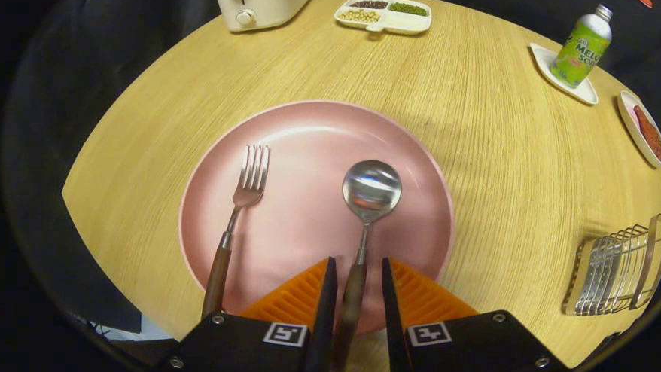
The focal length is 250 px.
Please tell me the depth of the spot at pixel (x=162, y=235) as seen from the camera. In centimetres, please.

19.7

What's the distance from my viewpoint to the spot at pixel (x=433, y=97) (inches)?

9.3

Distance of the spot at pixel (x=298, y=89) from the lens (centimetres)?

25.5

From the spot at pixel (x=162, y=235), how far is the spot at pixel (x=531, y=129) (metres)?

0.414

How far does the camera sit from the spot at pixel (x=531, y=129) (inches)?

8.1

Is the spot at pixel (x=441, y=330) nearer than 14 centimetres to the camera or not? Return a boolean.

true

